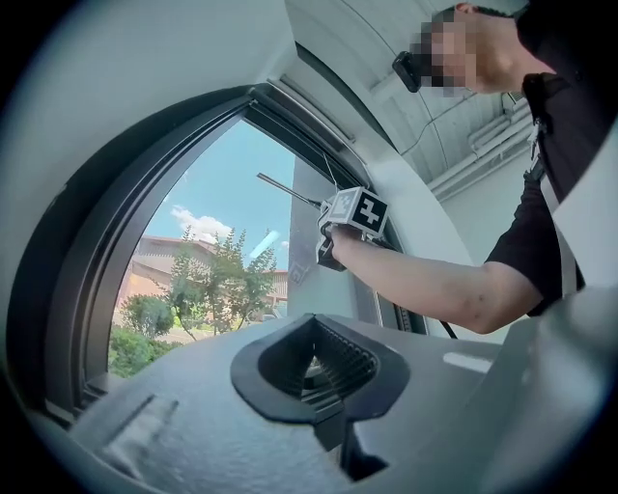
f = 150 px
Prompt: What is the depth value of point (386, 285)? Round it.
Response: 20 cm.

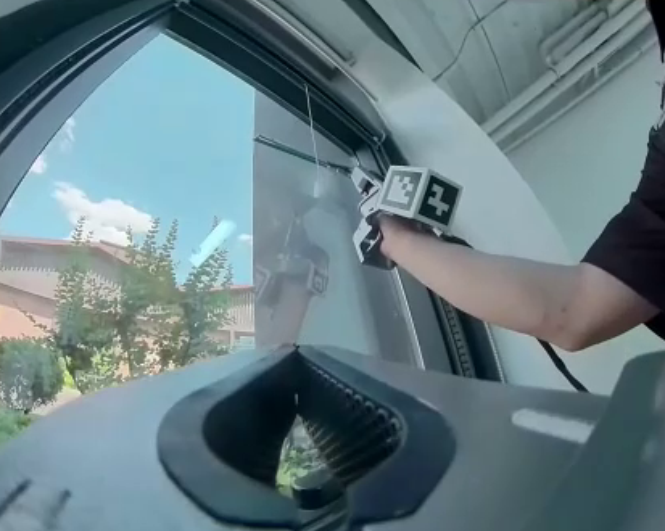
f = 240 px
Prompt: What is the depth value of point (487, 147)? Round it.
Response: 54 cm.

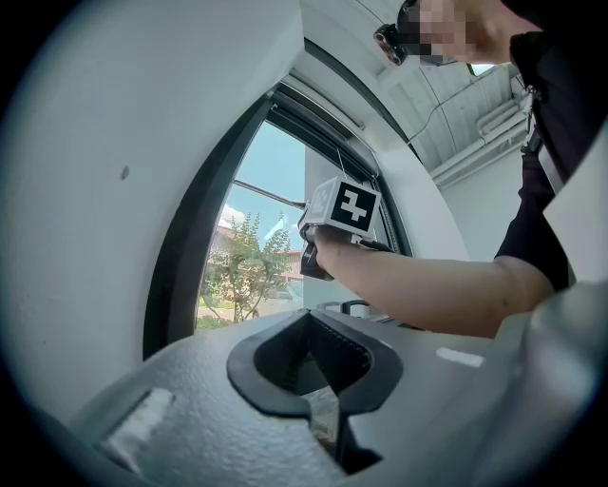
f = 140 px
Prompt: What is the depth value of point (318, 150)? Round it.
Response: 64 cm.

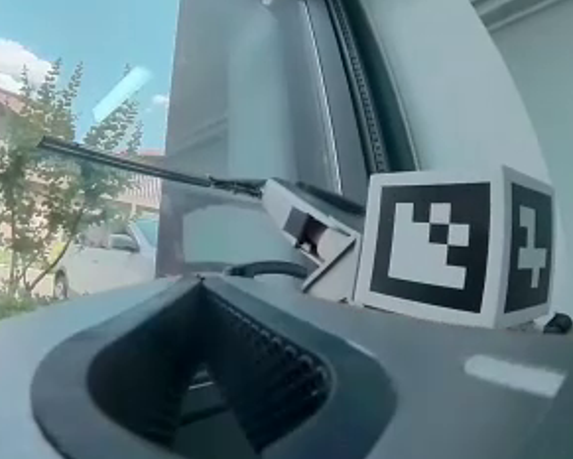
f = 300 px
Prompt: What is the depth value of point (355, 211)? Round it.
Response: 26 cm.

